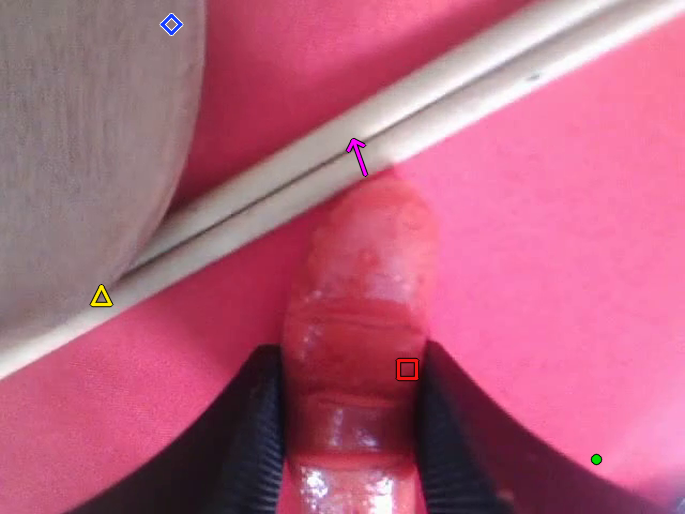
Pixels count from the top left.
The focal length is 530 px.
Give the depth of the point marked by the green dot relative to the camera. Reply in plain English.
The camera sees the point marked by the green dot at a depth of 13.0 centimeters.
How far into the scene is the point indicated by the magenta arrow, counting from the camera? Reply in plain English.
In this image, the depth of the point indicated by the magenta arrow is roughly 10.6 centimeters.
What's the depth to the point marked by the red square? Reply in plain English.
From where the picture was taken, the point marked by the red square is about 10.1 centimeters away.
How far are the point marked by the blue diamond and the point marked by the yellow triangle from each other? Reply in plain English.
The 3D distance between the point marked by the blue diamond and the point marked by the yellow triangle comes to 5.5 centimeters.
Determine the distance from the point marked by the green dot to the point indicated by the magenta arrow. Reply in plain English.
The point marked by the green dot and the point indicated by the magenta arrow are 9.8 centimeters apart.
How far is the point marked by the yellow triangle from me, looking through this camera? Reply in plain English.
The photo places the point marked by the yellow triangle at a depth of 10.9 centimeters.
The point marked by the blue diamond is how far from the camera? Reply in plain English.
The point marked by the blue diamond lies at roughly 9.1 centimeters from the camera.
